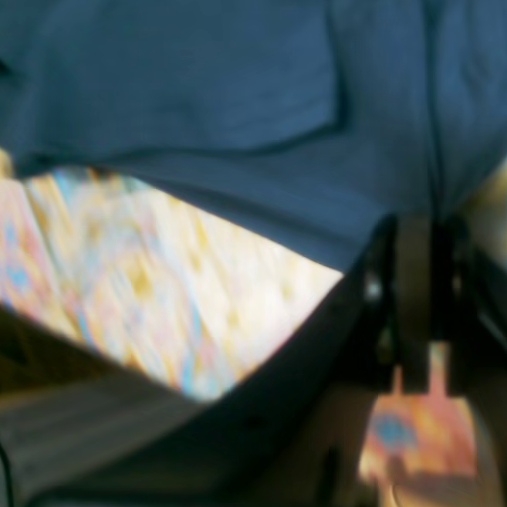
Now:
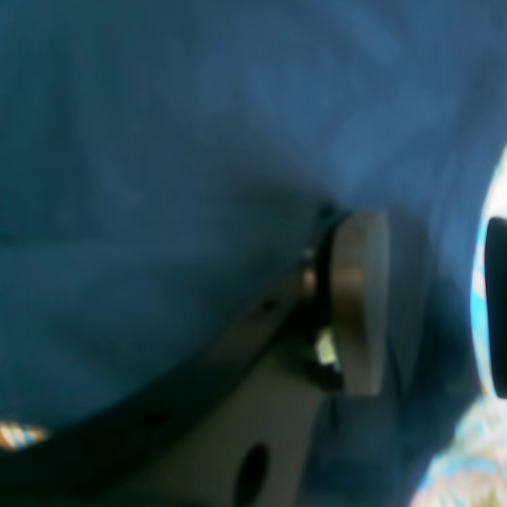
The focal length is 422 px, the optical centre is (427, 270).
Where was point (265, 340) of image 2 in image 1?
on the gripper
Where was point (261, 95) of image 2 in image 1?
out of view
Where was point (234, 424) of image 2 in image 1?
on the gripper
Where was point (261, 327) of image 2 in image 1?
on the gripper
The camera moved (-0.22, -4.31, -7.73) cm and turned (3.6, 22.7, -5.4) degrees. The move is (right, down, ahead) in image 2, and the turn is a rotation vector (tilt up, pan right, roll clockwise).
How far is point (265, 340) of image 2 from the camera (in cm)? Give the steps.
Match in image 1: it moves with the camera, so can't triangulate
Estimated depth ≈ 7.4 cm
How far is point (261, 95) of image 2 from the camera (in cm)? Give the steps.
Match in image 1: out of view, so can't triangulate
Estimated depth ≈ 17.3 cm
